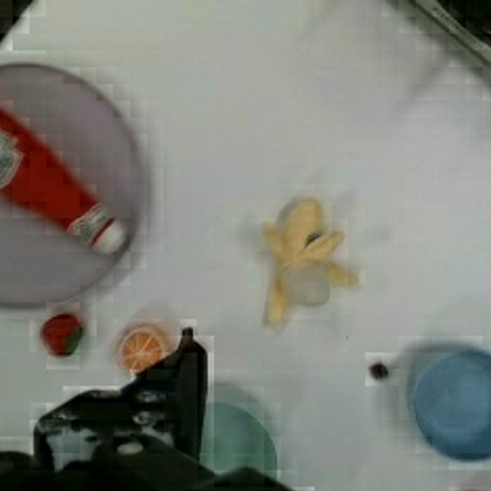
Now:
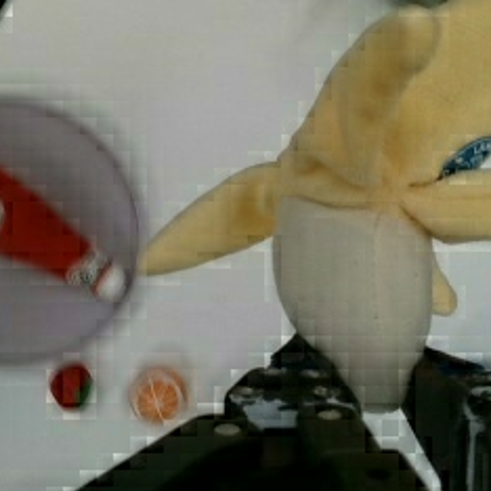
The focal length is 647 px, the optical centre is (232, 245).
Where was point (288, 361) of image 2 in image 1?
on the gripper
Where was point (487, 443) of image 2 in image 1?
on the gripper
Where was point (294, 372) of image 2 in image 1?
on the gripper
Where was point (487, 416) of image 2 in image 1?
on the gripper
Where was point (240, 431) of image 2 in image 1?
on the gripper
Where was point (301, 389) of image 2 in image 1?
on the gripper
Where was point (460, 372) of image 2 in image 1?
on the gripper
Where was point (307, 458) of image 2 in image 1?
on the gripper
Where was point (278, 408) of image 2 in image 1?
on the gripper
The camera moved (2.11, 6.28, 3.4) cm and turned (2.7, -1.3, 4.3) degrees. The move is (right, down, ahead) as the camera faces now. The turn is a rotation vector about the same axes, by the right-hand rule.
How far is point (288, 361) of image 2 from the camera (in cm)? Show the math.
In image 1: it moves with the camera, so can't triangulate
Estimated depth ~ 14.5 cm
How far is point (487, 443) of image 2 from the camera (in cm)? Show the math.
In image 1: it moves with the camera, so can't triangulate
Estimated depth ~ 12.1 cm
